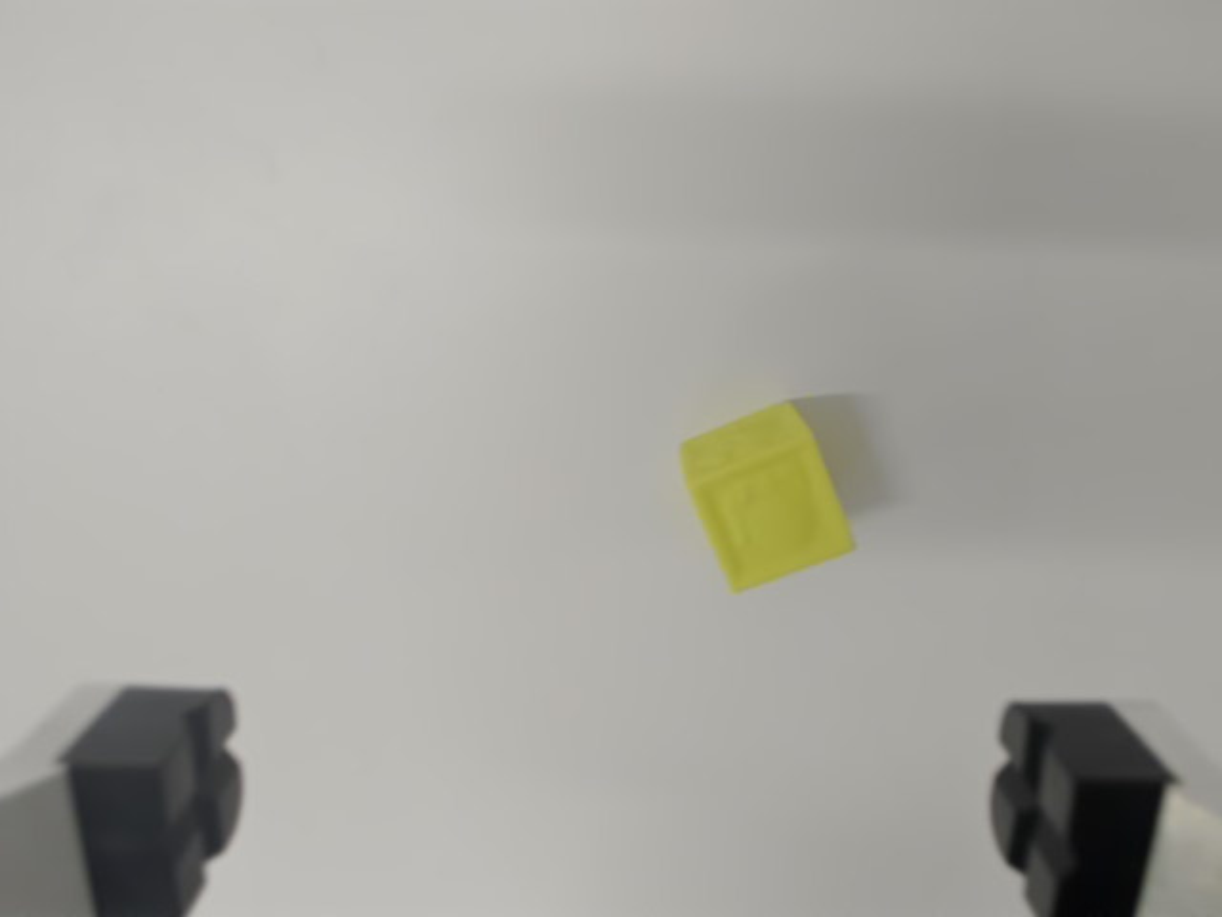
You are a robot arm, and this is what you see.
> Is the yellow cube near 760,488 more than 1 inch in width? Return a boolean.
true
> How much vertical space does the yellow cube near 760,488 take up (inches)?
2.0 inches
